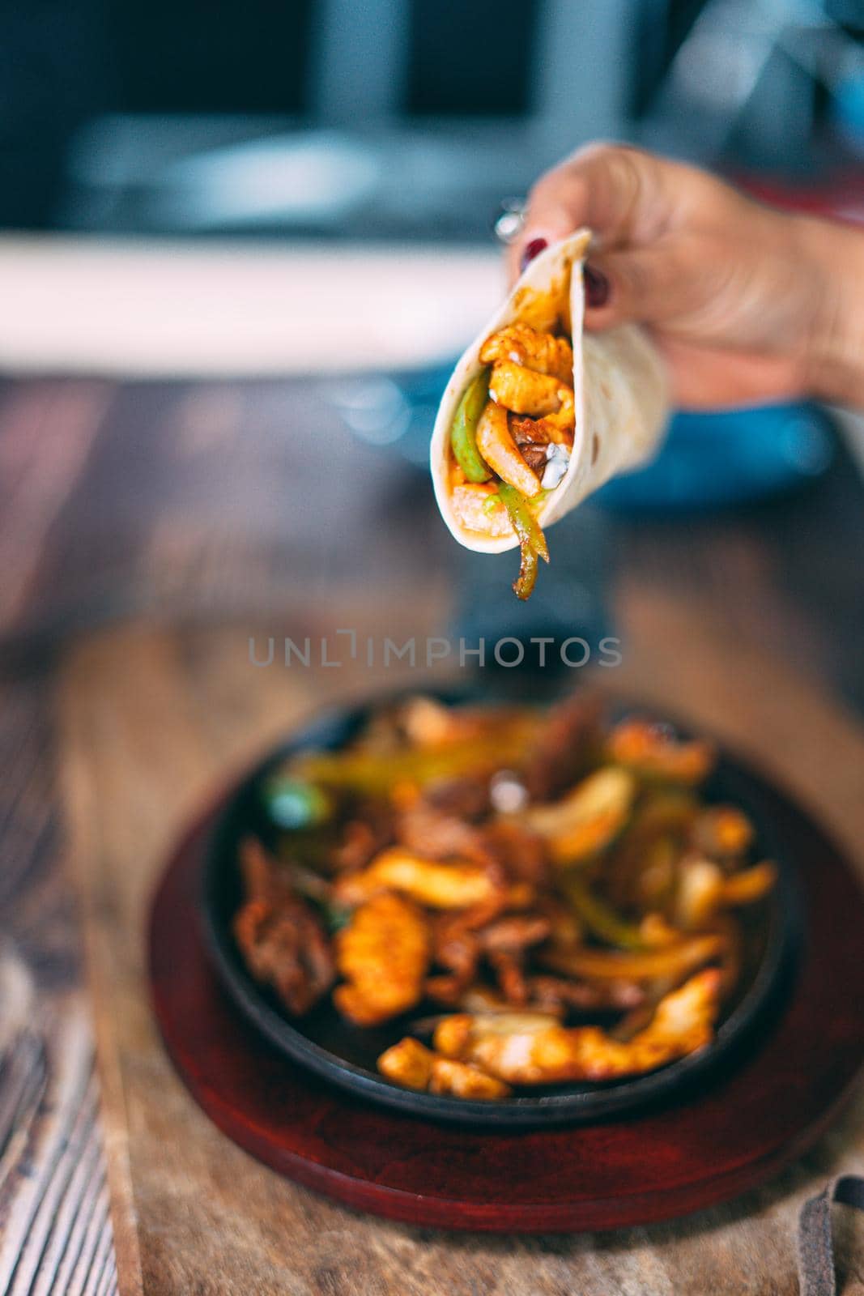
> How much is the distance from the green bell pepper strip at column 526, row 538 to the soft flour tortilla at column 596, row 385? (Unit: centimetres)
about 8.7 centimeters
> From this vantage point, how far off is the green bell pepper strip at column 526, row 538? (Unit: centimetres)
about 47.8 centimeters
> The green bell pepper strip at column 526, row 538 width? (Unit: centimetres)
about 0.7 centimeters
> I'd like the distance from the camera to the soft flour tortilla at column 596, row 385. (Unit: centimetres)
about 54.1 centimeters
